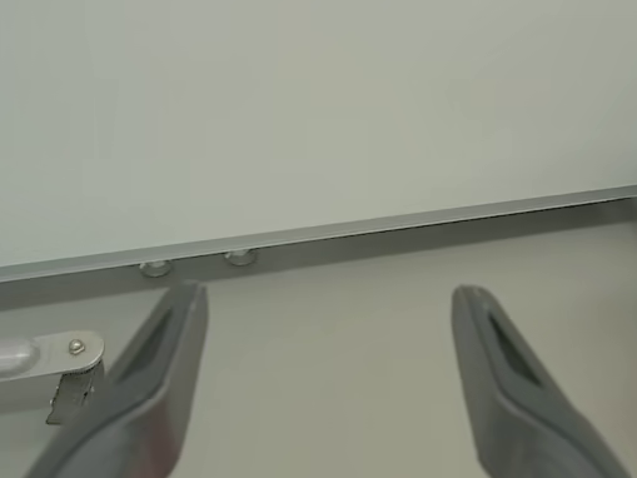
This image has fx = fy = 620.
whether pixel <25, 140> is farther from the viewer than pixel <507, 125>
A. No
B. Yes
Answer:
A. No
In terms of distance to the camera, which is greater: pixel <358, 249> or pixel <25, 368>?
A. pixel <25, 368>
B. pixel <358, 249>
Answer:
B. pixel <358, 249>
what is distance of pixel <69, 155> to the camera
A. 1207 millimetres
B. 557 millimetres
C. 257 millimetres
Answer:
B. 557 millimetres
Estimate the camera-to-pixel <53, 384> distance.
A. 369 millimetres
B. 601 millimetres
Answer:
B. 601 millimetres
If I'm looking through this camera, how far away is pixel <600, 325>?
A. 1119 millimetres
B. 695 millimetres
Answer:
B. 695 millimetres
